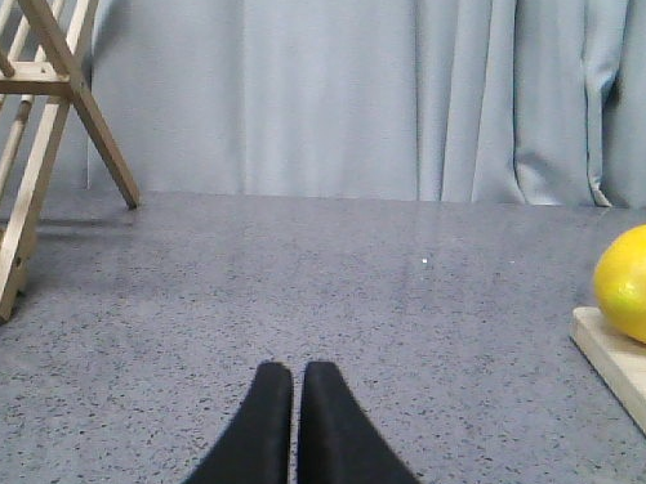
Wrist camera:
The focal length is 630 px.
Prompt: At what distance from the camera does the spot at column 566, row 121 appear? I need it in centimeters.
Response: 67.5

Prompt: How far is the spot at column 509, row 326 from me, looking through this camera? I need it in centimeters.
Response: 41.3

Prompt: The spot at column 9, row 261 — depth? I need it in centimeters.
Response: 39.5

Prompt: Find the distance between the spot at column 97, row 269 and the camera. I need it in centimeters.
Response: 48.3

